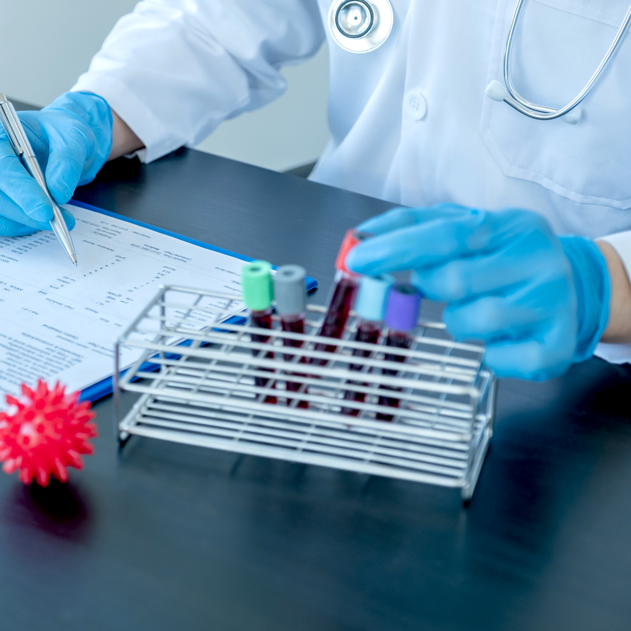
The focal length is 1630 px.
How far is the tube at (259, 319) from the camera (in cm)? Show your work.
Edge pixels: (255, 261), (264, 402)
Real size ≈ 7.2 cm
Size in the image = √((264 − 255)² + (402 − 261)²) = 141 px
Depth = focal length × real size ÷ size in the image = 1630 × 7.2 ÷ 141 = 83.2 cm
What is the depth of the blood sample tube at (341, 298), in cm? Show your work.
Edge pixels: (357, 232), (328, 352)
Real size ≈ 6.2 cm
Size in the image = √((357 − 328)² + (352 − 232)²) = 123 px
Depth = focal length × real size ÷ size in the image = 1630 × 6.2 ÷ 123 = 82.2 cm
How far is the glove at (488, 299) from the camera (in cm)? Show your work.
Edge pixels: (360, 225), (599, 341)
Real size ≈ 13.7 cm
Size in the image = √((599 − 360)² + (341 − 225)²) = 266 px
Depth = focal length × real size ÷ size in the image = 1630 × 13.7 ÷ 266 = 84.0 cm
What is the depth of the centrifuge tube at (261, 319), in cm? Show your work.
Edge pixels: (255, 261), (266, 402)
Real size ≈ 7.3 cm
Size in the image = √((266 − 255)² + (402 − 261)²) = 141 px
Depth = focal length × real size ÷ size in the image = 1630 × 7.3 ÷ 141 = 84.4 cm
